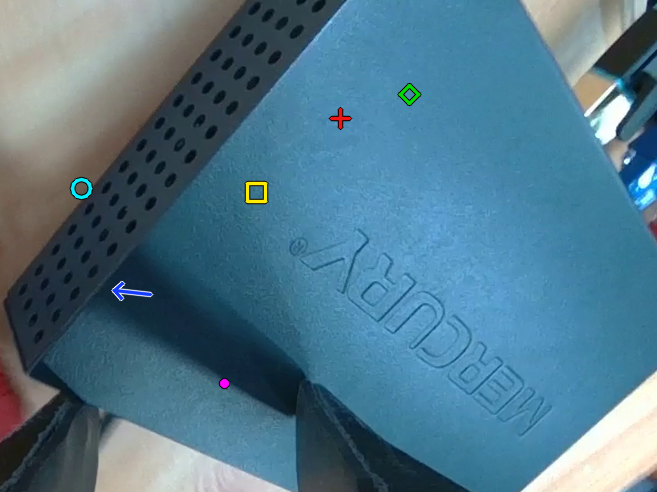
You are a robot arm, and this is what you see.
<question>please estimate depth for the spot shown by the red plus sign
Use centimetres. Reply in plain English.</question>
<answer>The spot shown by the red plus sign sits about 12.2 cm away.</answer>
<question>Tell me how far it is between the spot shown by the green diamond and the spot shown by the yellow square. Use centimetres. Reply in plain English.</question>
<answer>It comes to 3.0 cm.</answer>
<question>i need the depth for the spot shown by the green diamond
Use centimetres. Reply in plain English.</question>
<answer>Its depth is about 12.6 cm.</answer>
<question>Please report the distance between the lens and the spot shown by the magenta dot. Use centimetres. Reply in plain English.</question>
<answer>Looks like 13.8 cm.</answer>
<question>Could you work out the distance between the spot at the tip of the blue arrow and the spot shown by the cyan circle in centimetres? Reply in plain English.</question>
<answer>My estimate is 2.5 cm.</answer>
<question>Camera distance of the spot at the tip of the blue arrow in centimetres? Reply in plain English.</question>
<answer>Around 11.7 cm.</answer>
